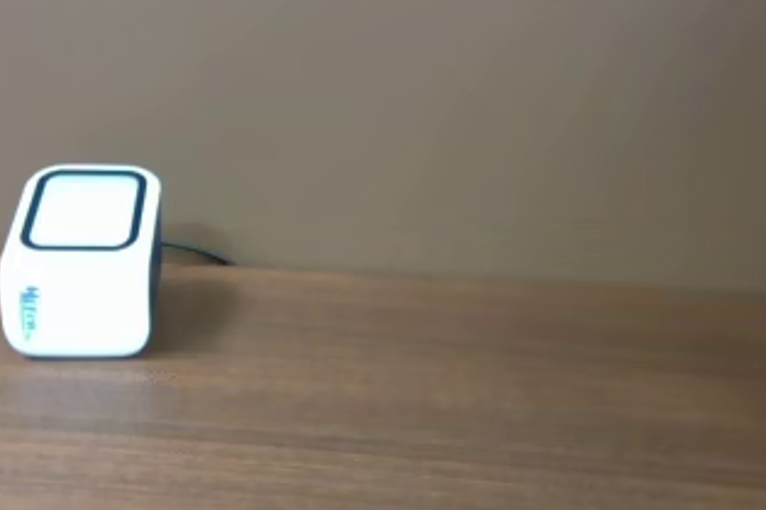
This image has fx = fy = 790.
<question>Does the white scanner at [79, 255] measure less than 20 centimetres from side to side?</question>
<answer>Yes.</answer>
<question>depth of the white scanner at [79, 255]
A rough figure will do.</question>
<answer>Around 48 centimetres.</answer>
